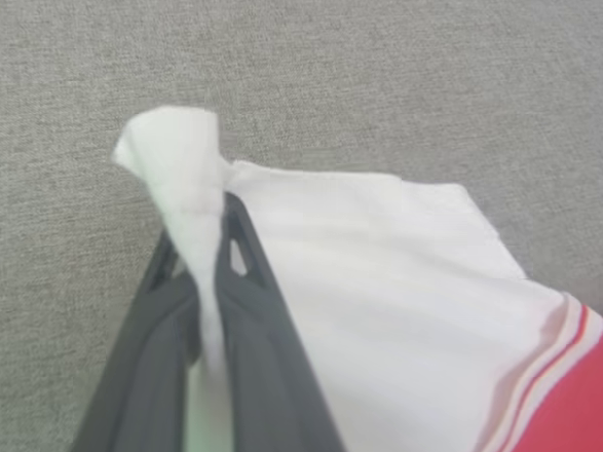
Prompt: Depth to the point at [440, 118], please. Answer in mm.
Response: around 228 mm

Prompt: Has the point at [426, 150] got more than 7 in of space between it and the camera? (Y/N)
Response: Y

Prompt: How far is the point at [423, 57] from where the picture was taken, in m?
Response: around 0.241 m

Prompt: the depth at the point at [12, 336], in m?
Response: around 0.153 m

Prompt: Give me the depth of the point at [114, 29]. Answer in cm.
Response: around 20.4 cm

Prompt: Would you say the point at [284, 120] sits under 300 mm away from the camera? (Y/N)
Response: Y

